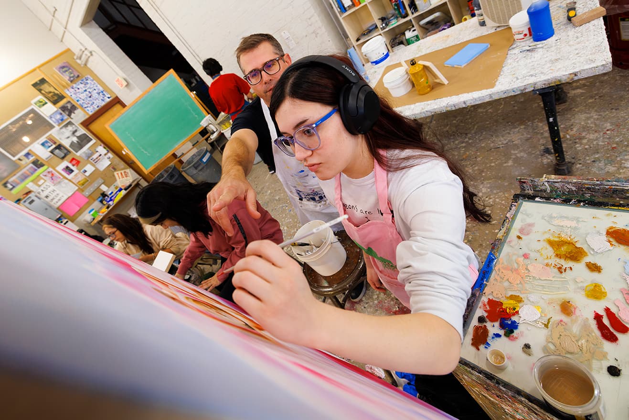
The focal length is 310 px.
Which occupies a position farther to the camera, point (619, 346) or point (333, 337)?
point (619, 346)

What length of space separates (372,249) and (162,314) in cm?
123

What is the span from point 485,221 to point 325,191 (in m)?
0.84

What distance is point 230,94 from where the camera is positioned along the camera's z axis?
4.38m

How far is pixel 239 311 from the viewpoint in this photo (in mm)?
861

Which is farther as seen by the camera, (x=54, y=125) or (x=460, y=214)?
(x=54, y=125)

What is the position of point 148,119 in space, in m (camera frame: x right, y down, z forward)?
(-2.87, -1.55, 5.40)

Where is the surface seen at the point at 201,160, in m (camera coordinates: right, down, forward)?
(-1.89, -0.82, 5.22)

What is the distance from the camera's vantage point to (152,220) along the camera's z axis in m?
2.22

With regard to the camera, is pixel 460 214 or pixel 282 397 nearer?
pixel 282 397

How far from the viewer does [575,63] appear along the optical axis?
1864 millimetres

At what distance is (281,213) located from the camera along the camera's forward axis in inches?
169

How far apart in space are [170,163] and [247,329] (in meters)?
6.63

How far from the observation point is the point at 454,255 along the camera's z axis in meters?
0.88

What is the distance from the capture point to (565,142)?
104 inches

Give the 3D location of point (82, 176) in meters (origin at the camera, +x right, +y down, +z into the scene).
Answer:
(-4.37, -0.64, 5.91)

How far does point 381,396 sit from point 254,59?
1.92 metres

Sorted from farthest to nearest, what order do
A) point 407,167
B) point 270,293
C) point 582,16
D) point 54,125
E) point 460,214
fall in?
point 54,125 > point 582,16 > point 407,167 > point 460,214 > point 270,293

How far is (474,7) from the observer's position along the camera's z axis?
3275mm

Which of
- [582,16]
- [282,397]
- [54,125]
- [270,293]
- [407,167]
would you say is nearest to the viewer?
[282,397]

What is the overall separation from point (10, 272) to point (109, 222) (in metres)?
3.52

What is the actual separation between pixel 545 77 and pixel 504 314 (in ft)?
5.16

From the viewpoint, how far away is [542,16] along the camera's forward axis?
2133mm
